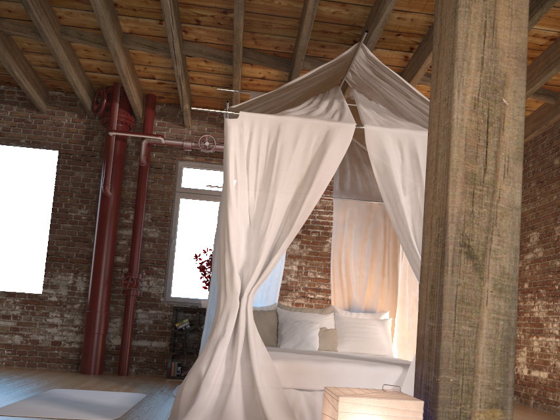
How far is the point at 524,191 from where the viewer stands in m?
6.95

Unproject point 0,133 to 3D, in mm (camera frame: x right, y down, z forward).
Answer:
(-3381, -914, 7279)

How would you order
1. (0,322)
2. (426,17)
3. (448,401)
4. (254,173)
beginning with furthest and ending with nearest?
(0,322), (426,17), (254,173), (448,401)

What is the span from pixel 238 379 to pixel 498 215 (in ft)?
6.79

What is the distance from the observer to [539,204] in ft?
21.6

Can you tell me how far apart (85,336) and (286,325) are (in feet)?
8.49

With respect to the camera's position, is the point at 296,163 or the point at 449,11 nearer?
the point at 449,11

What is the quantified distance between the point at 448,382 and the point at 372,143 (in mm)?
2210

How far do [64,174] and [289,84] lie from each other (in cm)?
425

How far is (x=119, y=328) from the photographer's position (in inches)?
274

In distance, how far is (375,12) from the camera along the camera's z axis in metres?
5.03

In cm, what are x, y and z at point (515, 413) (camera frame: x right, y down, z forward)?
(235, 202, 551)

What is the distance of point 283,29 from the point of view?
5.65 metres

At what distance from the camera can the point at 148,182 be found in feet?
24.0

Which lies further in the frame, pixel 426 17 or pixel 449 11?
pixel 426 17

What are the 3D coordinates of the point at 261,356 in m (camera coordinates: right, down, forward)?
(-0.12, 0.95, 3.71)

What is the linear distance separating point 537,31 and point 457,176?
3873 mm

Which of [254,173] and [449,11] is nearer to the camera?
[449,11]

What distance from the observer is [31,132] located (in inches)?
288

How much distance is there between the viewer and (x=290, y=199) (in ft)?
12.7

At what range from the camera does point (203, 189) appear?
7.44 metres

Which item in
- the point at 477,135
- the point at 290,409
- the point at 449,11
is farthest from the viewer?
the point at 290,409

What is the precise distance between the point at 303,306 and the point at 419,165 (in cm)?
366
